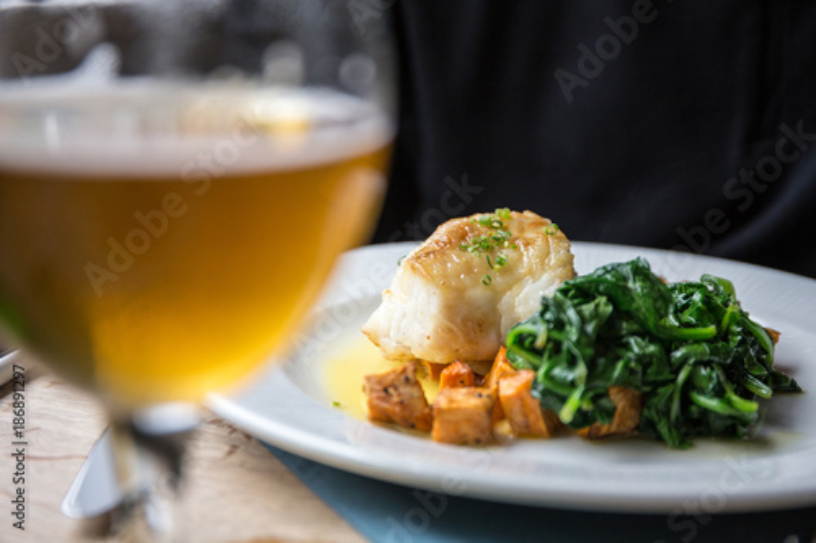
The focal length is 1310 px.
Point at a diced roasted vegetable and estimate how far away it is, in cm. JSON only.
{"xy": [524, 406], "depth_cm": 45.4}
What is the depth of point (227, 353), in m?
0.268
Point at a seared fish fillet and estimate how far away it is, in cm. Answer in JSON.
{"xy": [470, 287], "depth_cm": 52.0}
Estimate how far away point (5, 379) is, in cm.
44.8
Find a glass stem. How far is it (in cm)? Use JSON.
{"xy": [150, 473], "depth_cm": 27.1}
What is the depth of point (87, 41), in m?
0.259
